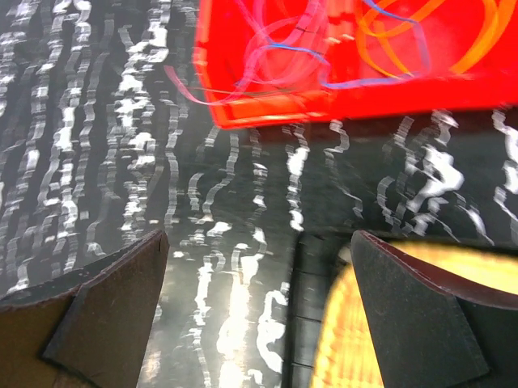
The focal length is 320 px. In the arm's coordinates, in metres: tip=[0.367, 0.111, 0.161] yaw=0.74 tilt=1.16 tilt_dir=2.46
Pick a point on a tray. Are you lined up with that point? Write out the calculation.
Tray: pixel (267, 109)
Where the gripper would land if lowered straight down: (313, 258)
Error right in the picture ≈ -0.027 m
Error up in the picture ≈ 0.130 m
Picture right, in the arm's axes = (cos(yaw), sin(yaw)) = (cos(0.74), sin(0.74)) = (0.738, 0.674)
Picture up, in the arm's axes = (-sin(yaw), cos(yaw)) = (-0.674, 0.738)
Move = error right · picture right + error up · picture up = -0.027 · (0.738, 0.674) + 0.130 · (-0.674, 0.738) = (-0.108, 0.078) m
New position = tip + move = (0.367, 0.111) + (-0.108, 0.078) = (0.259, 0.189) m
Distance to move = √((-0.108)² + 0.078²) = 0.133 m
Lined up (within 0.02 m)? 0.133 ≥ 0.02, so no
